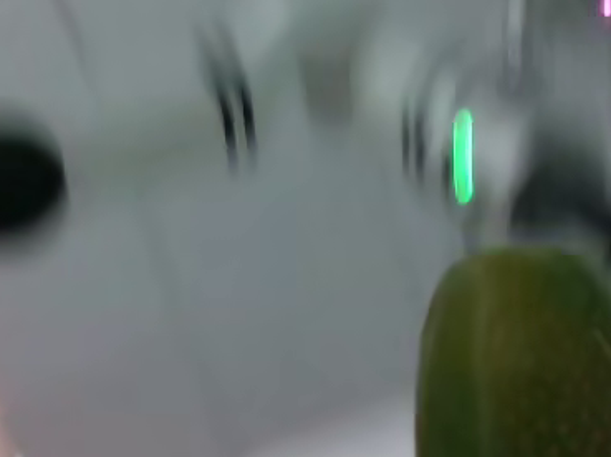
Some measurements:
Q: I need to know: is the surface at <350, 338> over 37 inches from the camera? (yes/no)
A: Yes.
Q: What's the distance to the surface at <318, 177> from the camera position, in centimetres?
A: 111.3 centimetres.
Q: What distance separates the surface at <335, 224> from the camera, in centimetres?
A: 113.0 centimetres.
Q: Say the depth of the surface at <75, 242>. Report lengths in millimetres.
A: 1161 millimetres.
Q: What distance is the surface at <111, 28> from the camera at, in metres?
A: 1.020 metres.
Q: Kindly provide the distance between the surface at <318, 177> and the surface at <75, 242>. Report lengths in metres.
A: 0.293 metres.
